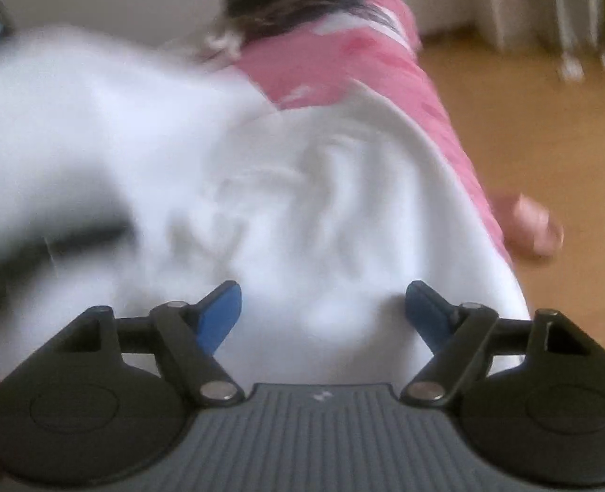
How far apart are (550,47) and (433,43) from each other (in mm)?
578

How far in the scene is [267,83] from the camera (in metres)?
0.41

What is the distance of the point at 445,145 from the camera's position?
24.3 centimetres

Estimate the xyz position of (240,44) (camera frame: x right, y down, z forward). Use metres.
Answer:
(-0.122, -0.374, 0.579)

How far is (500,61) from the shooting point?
1.13 metres

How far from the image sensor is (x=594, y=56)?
3.011ft

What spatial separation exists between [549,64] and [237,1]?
4.046 ft

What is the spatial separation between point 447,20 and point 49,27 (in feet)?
7.17

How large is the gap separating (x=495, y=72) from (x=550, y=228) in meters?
0.81

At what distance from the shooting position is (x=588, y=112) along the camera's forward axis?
2.601 feet

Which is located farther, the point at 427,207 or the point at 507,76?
the point at 507,76

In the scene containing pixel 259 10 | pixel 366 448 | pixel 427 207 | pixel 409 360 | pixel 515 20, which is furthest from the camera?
pixel 515 20

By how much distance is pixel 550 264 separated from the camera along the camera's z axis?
61.1 cm

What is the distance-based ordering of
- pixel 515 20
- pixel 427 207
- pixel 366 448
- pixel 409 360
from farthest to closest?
pixel 515 20
pixel 427 207
pixel 409 360
pixel 366 448

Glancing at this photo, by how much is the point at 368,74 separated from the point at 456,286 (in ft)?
0.88

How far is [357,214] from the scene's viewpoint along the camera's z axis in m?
0.18

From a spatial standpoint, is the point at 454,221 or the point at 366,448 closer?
the point at 366,448

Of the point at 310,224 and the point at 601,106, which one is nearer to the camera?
the point at 310,224

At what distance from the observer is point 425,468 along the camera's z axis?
1.68 inches

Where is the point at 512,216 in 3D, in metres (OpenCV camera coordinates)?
(0.430, -0.052, 0.632)

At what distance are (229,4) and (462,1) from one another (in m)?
1.35

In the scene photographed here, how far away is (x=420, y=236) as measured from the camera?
0.542ft

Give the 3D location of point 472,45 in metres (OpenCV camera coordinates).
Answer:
(0.769, -0.900, 1.280)
